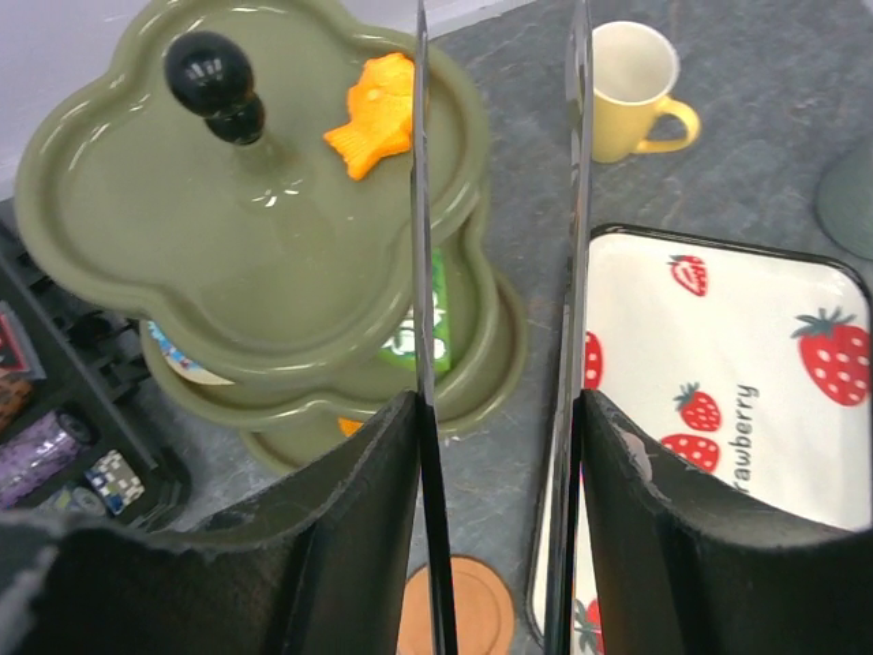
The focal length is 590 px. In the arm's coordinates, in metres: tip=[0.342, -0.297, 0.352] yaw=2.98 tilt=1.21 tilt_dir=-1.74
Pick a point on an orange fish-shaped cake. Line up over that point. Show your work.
Orange fish-shaped cake: pixel (375, 137)
Spot straight below the gripper: (492, 490)
Error right in the picture ≈ -0.054 m
Error up in the picture ≈ 0.139 m
Picture right, in the arm's axes = (cos(yaw), sin(yaw)) = (cos(2.98), sin(2.98)) = (-0.987, 0.161)
Picture up, in the arm's axes = (-sin(yaw), cos(yaw)) = (-0.161, -0.987)
Move = error right × picture right + error up × picture up = -0.054 × (-0.987, 0.161) + 0.139 × (-0.161, -0.987) = (0.031, -0.146) m
New position = tip + move = (0.342, -0.297) + (0.031, -0.146) = (0.373, -0.443) m
Length of the move = √(0.031² + (-0.146)²) = 0.149 m
Lined up already (within 0.02 m)? 0.149 ≥ 0.02, so no
